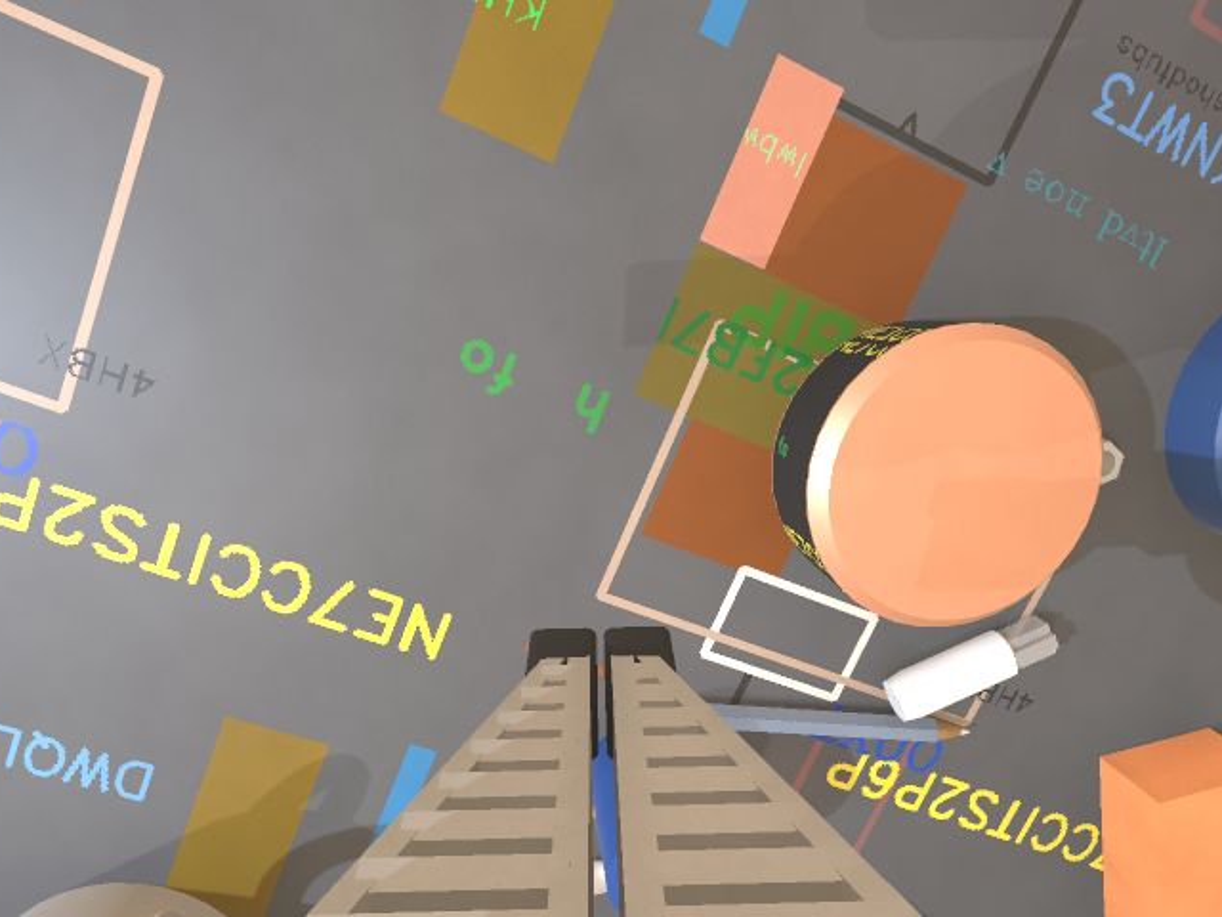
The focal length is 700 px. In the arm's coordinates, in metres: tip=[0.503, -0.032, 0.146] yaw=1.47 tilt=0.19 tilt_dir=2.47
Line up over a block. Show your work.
Block: pixel (1188, 830)
Going straight down, the gripper lands at: (555, 464)
Error right in the image ≈ 0.208 m
Error up in the image ≈ -0.130 m
Image right, in the arm's axes = (cos(yaw), sin(yaw)) = (cos(1.47), sin(1.47)) = (0.101, 0.995)
Image up, in the arm's axes = (-sin(yaw), cos(yaw)) = (-0.995, 0.101)
Move = error right × image right + error up × image up = 0.208 × (0.101, 0.995) + (-0.130) × (-0.995, 0.101) = (0.150, 0.194) m
New position = tip + move = (0.503, -0.032) + (0.150, 0.194) = (0.653, 0.162) m
Distance to move = √(0.150² + 0.194²) = 0.245 m
Lined up to begin with (within 0.02 m)? 0.245 ≥ 0.02, so no
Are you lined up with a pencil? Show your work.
Pencil: pixel (835, 723)
Going straight down, the gripper lands at: (555, 464)
Error right in the image ≈ 0.089 m
Error up in the image ≈ -0.088 m
Image right, in the arm's axes = (cos(yaw), sin(yaw)) = (cos(1.47), sin(1.47)) = (0.101, 0.995)
Image up, in the arm's axes = (-sin(yaw), cos(yaw)) = (-0.995, 0.101)
Move = error right × image right + error up × image up = 0.089 × (0.101, 0.995) + (-0.088) × (-0.995, 0.101) = (0.097, 0.080) m
New position = tip + move = (0.503, -0.032) + (0.097, 0.080) = (0.600, 0.048) m
Distance to move = √(0.097² + 0.080²) = 0.126 m
Lined up (within 0.02 m)? 0.126 ≥ 0.02, so no
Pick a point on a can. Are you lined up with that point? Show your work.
Can: pixel (938, 469)
Going straight down, the gripper lands at: (555, 464)
Error right in the image ≈ 0.099 m
Error up in the image ≈ 0.003 m
Image right, in the arm's axes = (cos(yaw), sin(yaw)) = (cos(1.47), sin(1.47)) = (0.101, 0.995)
Image up, in the arm's axes = (-sin(yaw), cos(yaw)) = (-0.995, 0.101)
Move = error right × image right + error up × image up = 0.099 × (0.101, 0.995) + 0.003 × (-0.995, 0.101) = (0.007, 0.099) m
New position = tip + move = (0.503, -0.032) + (0.007, 0.099) = (0.510, 0.067) m
Distance to move = √(0.007² + 0.099²) = 0.099 m
Lined up (within 0.02 m)? 0.099 ≥ 0.02, so no
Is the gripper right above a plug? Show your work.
Plug: pixel (969, 667)
Going straight down, the gripper lands at: (555, 464)
Error right in the image ≈ 0.132 m
Error up in the image ≈ -0.070 m
Image right, in the arm's axes = (cos(yaw), sin(yaw)) = (cos(1.47), sin(1.47)) = (0.101, 0.995)
Image up, in the arm's axes = (-sin(yaw), cos(yaw)) = (-0.995, 0.101)
Move = error right × image right + error up × image up = 0.132 × (0.101, 0.995) + (-0.070) × (-0.995, 0.101) = (0.083, 0.124) m
New position = tip + move = (0.503, -0.032) + (0.083, 0.124) = (0.586, 0.092) m
Distance to move = √(0.083² + 0.124²) = 0.149 m
Lined up (within 0.02 m)? 0.149 ≥ 0.02, so no
